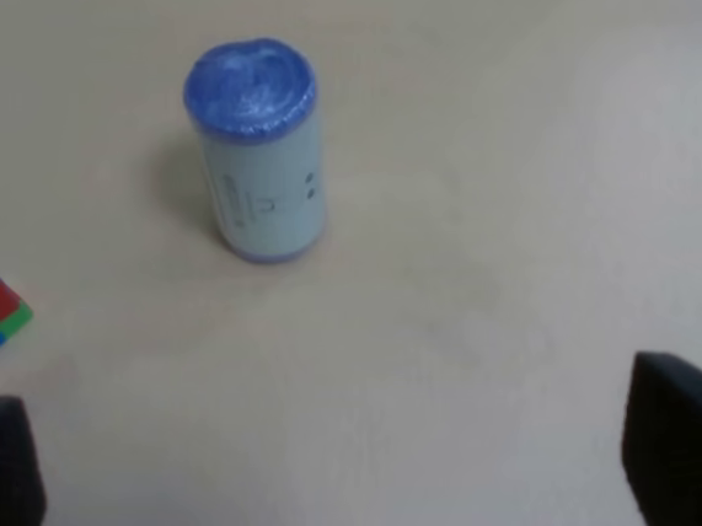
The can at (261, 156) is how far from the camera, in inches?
Roughly 14.3 in from the viewpoint.
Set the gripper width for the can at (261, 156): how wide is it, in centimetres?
Maybe 5.9 cm.
